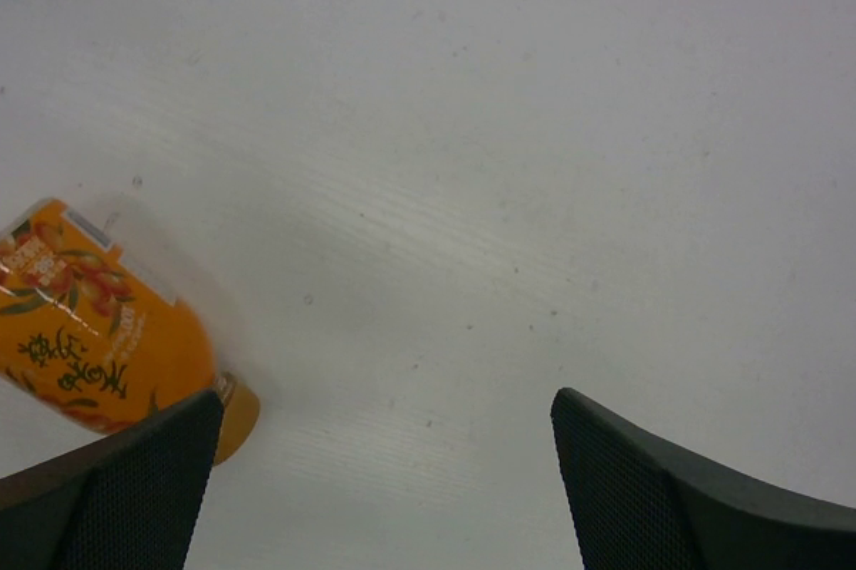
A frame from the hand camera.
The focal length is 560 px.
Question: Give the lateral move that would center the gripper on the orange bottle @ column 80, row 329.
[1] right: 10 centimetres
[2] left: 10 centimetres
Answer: 2

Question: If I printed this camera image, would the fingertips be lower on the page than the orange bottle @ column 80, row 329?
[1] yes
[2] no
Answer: 1

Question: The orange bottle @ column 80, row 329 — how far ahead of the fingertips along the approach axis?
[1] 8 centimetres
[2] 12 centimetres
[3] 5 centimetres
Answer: 3

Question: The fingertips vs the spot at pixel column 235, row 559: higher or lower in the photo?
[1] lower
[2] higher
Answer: 2

